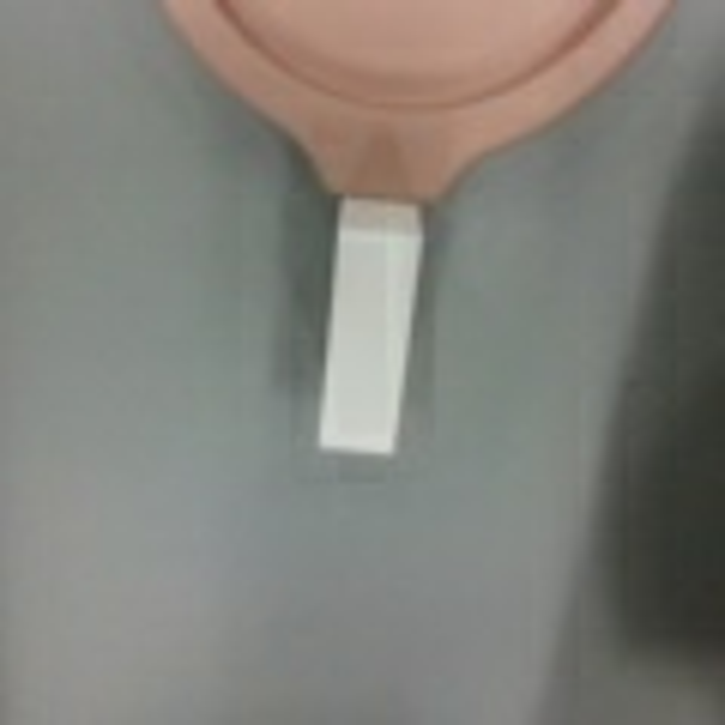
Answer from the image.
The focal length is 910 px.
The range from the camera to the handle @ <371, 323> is 21.6 cm.
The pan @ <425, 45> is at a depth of 22.4 cm.
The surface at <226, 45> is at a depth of 21.2 cm.
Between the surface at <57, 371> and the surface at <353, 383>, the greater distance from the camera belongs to the surface at <57, 371>.
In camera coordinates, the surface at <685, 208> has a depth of 24.8 cm.
